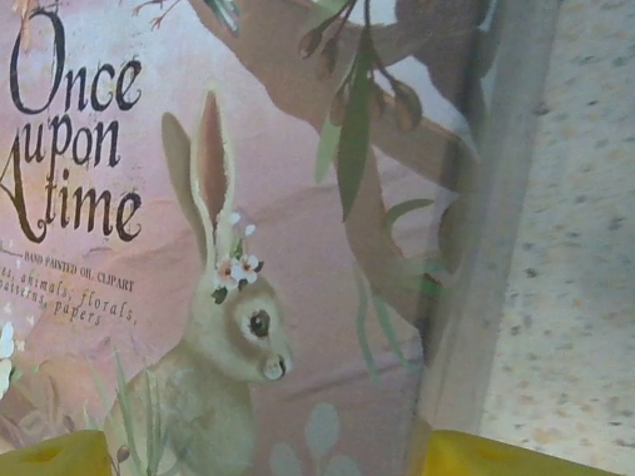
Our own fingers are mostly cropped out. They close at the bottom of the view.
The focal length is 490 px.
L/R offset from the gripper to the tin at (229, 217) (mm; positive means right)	-6
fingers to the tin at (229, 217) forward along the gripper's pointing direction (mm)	16
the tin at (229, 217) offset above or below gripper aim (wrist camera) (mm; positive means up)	42
